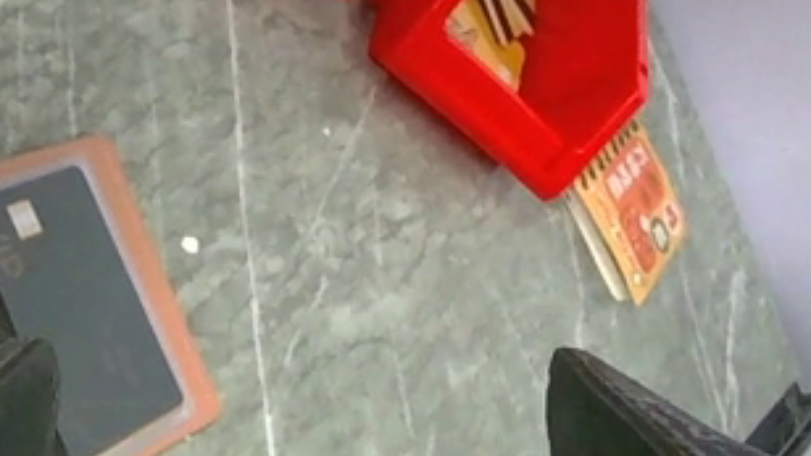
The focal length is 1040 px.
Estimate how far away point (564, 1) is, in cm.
55.8
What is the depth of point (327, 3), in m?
0.469
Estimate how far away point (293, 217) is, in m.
0.414
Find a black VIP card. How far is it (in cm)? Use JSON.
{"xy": [38, 254], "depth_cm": 31.7}
